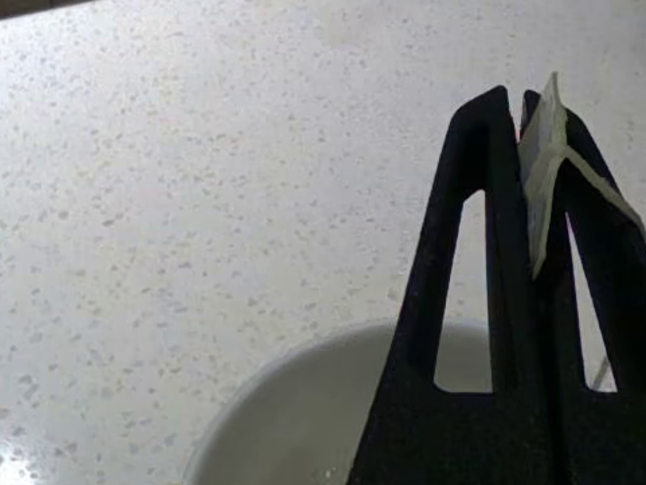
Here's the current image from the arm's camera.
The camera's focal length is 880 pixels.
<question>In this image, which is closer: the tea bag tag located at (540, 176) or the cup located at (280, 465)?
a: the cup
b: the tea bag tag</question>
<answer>b: the tea bag tag</answer>
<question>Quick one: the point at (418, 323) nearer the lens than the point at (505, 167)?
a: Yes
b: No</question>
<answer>a: Yes</answer>
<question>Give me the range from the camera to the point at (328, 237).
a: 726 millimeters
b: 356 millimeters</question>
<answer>b: 356 millimeters</answer>
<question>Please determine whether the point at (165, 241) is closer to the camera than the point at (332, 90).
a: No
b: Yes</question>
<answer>b: Yes</answer>
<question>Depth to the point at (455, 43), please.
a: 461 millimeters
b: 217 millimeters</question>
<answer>a: 461 millimeters</answer>
